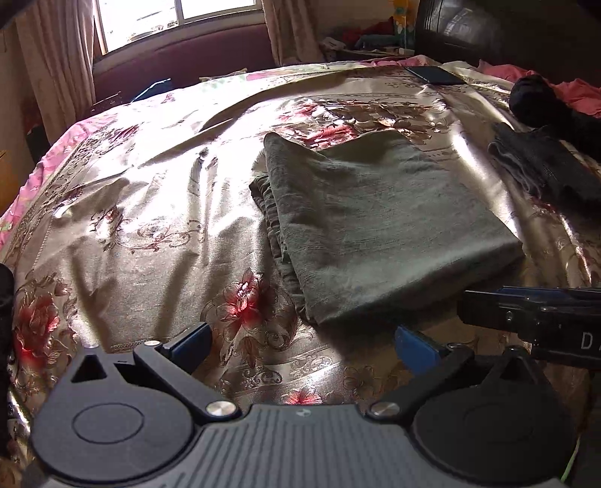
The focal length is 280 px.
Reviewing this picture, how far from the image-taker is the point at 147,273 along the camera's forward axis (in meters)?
0.23

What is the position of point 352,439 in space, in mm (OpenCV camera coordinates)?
(11, 37, 48)

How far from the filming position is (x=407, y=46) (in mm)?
1269

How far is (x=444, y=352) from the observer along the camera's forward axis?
9.4 centimetres

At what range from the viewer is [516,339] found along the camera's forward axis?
158mm

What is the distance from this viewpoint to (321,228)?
0.21 m

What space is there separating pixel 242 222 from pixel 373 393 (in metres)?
0.19

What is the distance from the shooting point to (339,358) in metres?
0.17

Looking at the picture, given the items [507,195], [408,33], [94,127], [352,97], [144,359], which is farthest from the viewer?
[408,33]

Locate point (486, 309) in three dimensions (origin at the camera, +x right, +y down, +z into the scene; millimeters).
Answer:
(94, 25, 117)

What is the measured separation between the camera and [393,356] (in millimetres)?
169

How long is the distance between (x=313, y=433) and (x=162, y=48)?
7.759ft

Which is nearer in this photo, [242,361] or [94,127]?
[242,361]

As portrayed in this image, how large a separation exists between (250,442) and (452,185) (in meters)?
0.27

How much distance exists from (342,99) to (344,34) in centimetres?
173.6

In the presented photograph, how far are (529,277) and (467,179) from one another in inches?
6.38

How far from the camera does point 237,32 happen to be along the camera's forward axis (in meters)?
1.51

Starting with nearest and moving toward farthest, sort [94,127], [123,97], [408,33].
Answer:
[94,127] → [408,33] → [123,97]

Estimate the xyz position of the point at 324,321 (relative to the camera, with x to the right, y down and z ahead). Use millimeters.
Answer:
(14, 36, 163)

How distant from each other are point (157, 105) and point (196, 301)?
0.89 m

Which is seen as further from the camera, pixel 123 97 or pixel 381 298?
pixel 123 97

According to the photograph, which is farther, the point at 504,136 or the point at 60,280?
the point at 504,136

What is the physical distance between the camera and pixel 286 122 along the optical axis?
0.46 meters
